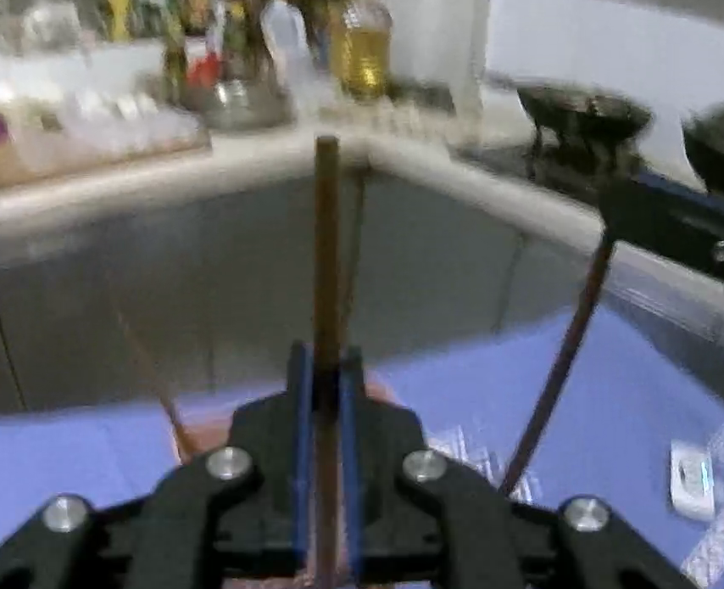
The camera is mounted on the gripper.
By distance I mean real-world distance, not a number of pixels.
- Between the spot at pixel <508, 99> and the spot at pixel <654, 459>, what's the distance?
- They're about 1.101 m apart.
- depth check: the spot at pixel <613, 51> beyond the spot at pixel <654, 459>? (Y/N)
- Y
- Kindly provide the distance between the spot at pixel <581, 474> and the spot at pixel <283, 350>.
- About 0.767 m apart.
- Which one is farther, camera-wise: the spot at pixel <508, 99> or the spot at pixel <581, 474>?
- The spot at pixel <508, 99> is deeper.
- Depth-wise, which is further back, the spot at pixel <510, 409> or the spot at pixel <504, 2>?
- The spot at pixel <504, 2> is the farther one.
